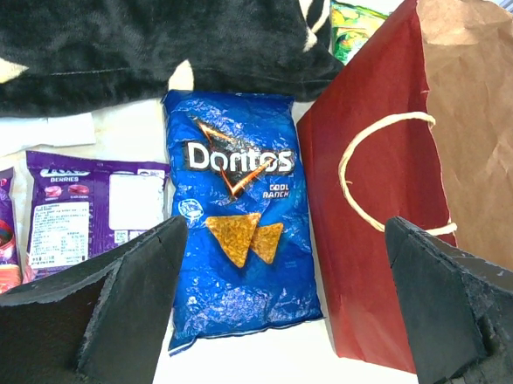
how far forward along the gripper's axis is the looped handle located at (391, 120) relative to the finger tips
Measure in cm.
6.6cm
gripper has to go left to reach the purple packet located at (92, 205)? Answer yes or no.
yes
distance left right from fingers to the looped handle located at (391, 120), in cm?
right by 5.7cm
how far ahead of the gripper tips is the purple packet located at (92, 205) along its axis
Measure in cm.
11.3cm
